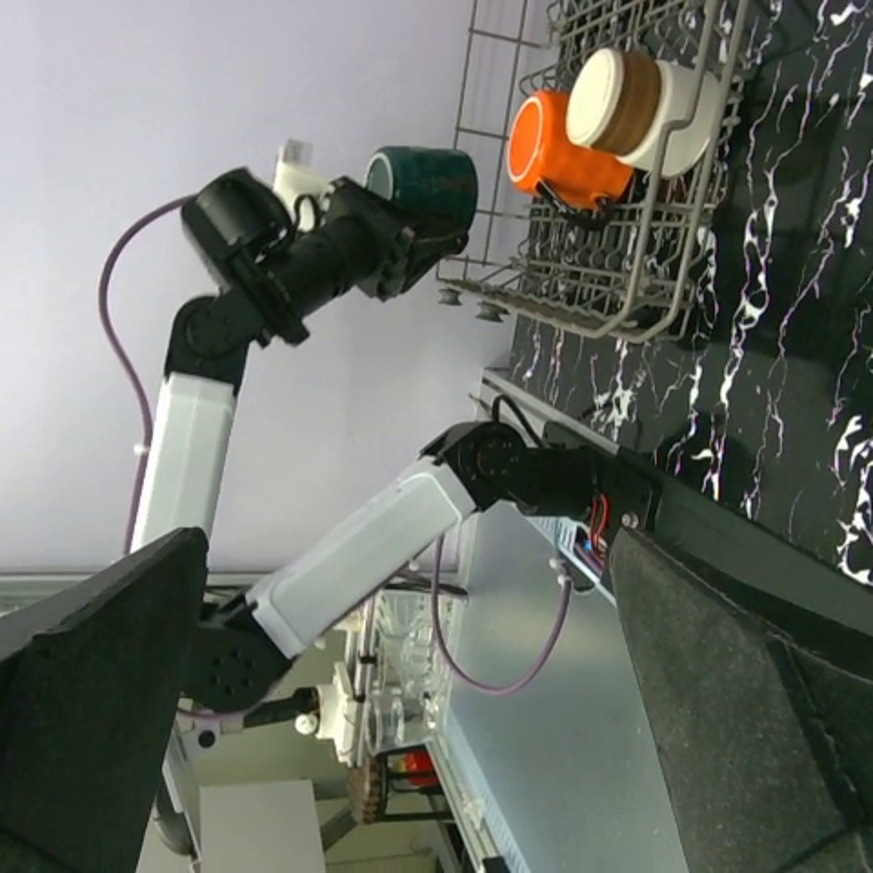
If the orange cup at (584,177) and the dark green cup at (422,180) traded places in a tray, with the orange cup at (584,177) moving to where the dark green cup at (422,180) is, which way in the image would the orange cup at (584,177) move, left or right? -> left
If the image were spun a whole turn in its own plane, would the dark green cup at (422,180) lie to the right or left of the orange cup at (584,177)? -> left
